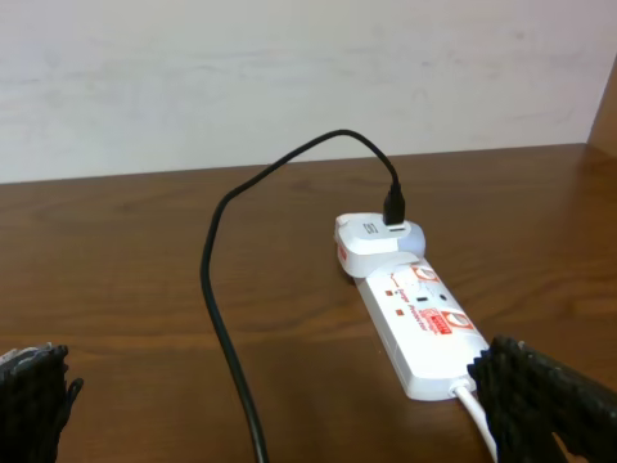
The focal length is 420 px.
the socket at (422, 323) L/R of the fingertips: right
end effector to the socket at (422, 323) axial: 17.2 centimeters
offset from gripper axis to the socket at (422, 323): 11.2 centimeters to the right, then 11.3 centimeters down
